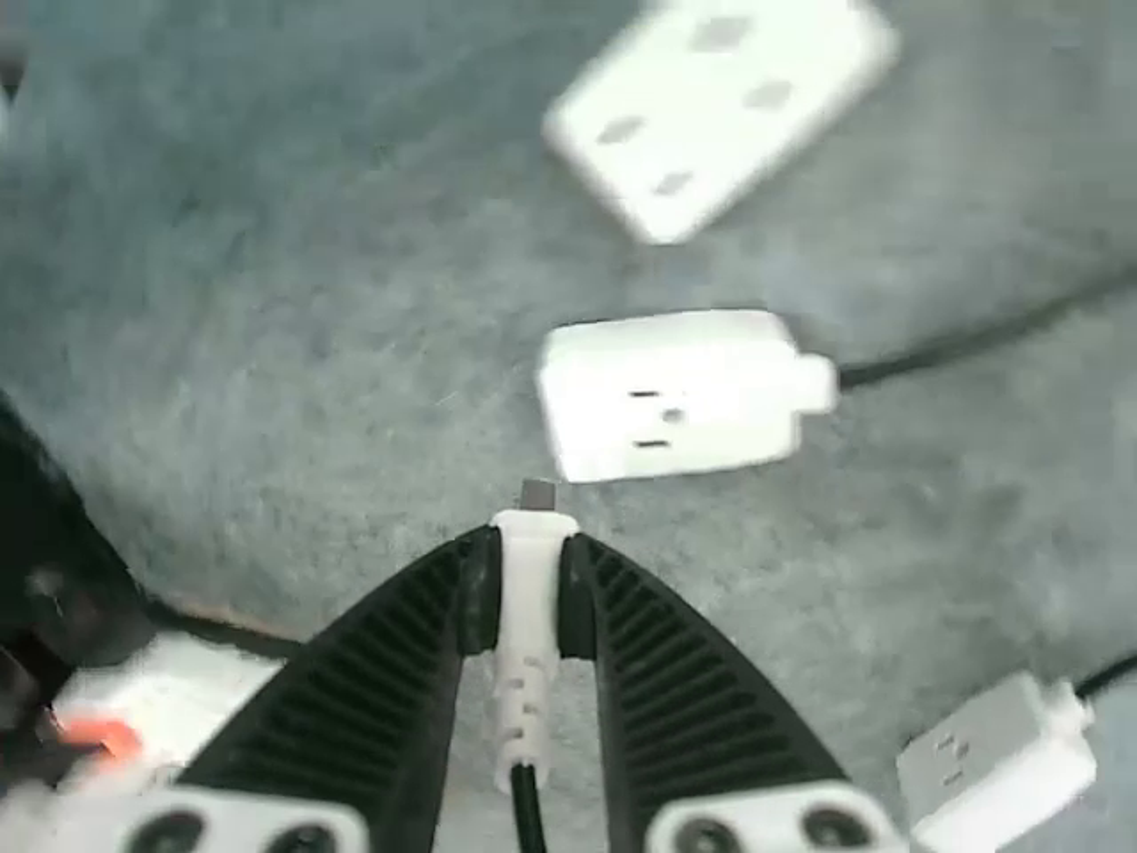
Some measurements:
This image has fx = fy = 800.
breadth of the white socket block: 1.3 in.
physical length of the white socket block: 2.3 in.
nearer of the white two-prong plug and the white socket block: The white two-prong plug.
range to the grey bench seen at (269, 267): 6.8 in.
